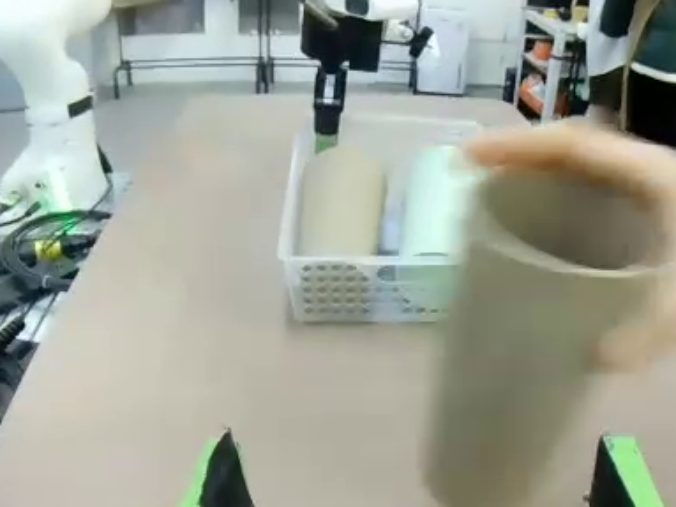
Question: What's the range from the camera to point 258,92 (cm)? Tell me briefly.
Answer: The camera is separated from point 258,92 by 393.7 centimeters.

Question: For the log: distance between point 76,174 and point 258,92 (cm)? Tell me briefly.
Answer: Measured point to point, point 76,174 and point 258,92 are 309.3 centimeters apart.

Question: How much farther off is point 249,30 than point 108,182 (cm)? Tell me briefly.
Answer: Point 249,30 sits deeper in the scene than point 108,182, by 287.0 centimeters.

